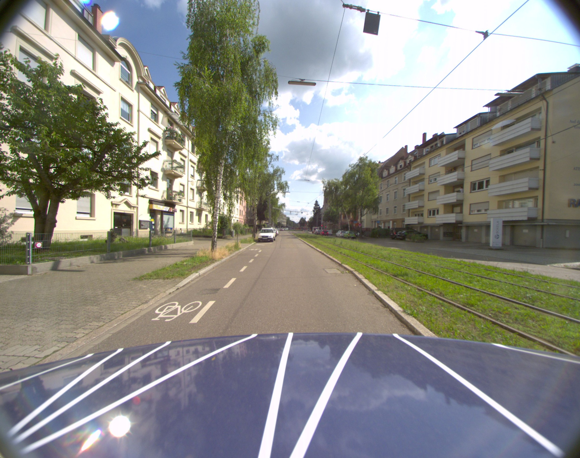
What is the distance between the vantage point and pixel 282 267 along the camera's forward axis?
8518 mm

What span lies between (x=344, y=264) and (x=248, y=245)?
11824mm

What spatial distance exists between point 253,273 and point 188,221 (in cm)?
2359

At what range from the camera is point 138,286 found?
5486 millimetres

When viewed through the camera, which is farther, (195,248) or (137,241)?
(195,248)

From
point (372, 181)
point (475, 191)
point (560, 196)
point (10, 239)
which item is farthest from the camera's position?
point (372, 181)

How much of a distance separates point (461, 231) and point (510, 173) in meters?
9.95

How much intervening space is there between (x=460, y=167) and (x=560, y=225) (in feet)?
46.7

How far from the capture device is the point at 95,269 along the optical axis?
695 centimetres

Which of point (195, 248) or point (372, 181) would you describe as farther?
point (372, 181)

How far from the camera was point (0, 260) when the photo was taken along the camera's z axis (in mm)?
6612

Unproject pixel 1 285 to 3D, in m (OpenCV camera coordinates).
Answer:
(-7.12, 1.34, 4.99)

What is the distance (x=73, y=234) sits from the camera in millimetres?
12369

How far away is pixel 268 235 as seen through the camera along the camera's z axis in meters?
21.6

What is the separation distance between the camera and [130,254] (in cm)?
912

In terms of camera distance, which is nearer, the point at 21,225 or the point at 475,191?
the point at 21,225

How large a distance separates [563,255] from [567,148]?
11.1 metres

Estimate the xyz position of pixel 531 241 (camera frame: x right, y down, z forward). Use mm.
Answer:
(23694, 1036, 20099)

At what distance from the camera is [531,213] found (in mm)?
19447

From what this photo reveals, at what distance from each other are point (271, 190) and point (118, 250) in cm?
1637

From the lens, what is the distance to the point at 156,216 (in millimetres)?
20619

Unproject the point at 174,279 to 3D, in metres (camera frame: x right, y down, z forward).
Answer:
(-3.55, 1.48, 6.20)

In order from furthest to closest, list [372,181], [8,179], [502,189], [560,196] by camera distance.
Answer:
1. [372,181]
2. [502,189]
3. [560,196]
4. [8,179]
